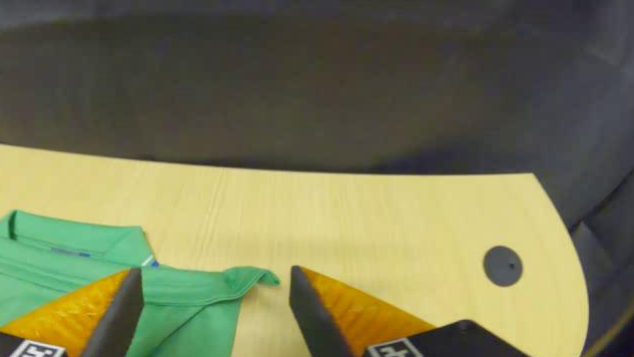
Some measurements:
the surface at (68,8) depth estimate	167 mm
3D distance between the surface at (147,139) and the surface at (200,128)	60 mm
Euclidean distance the surface at (427,77) to the surface at (418,90)	16 mm
camera range to the surface at (147,139)	283 mm
depth order the surface at (198,72) vs the surface at (200,128) - farther	the surface at (200,128)
estimated depth of the surface at (427,77)	268 mm
camera depth of the surface at (157,23)	196 mm
the surface at (418,90) z-depth	277 mm
